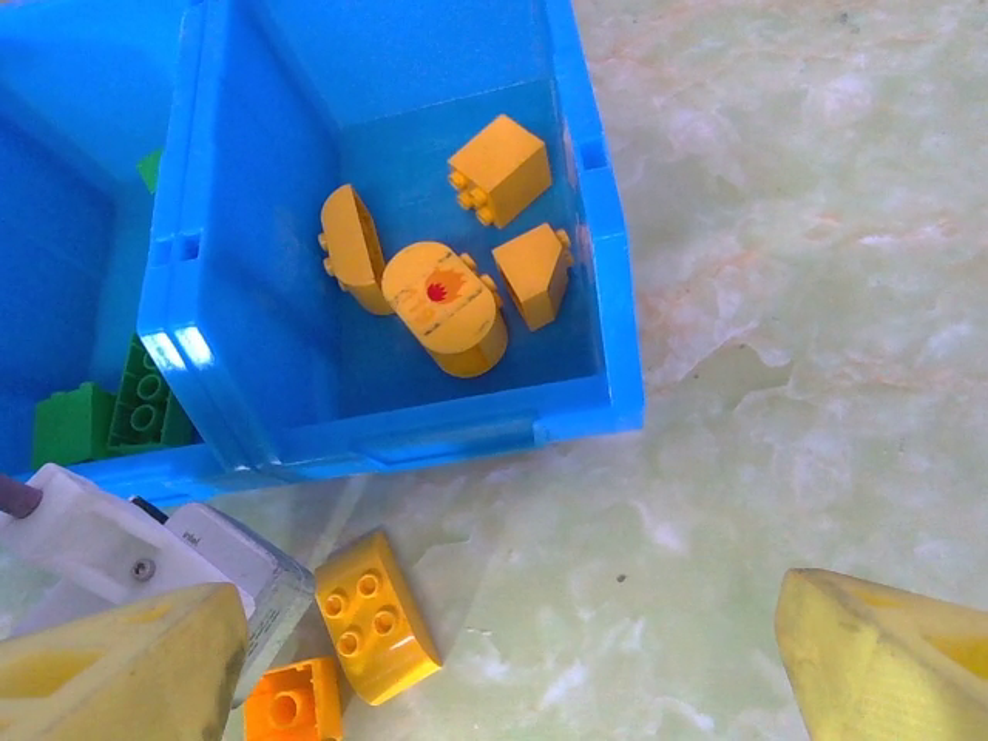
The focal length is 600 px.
<question>which is closer to the gripper's fingertips, the yellow-orange lego at (382,641) or the green lego at (70,417)? give the object's name.</question>
<answer>the yellow-orange lego</answer>
<question>Compared to the yellow lego at (499,173), is the green lego at (70,417) more to the left or to the right in this photo?</question>
<answer>left</answer>
<question>Which way does the yellow lego at (499,173) have to go in the picture to reach the yellow-orange lego at (382,641)? Up or down?</question>
<answer>down</answer>
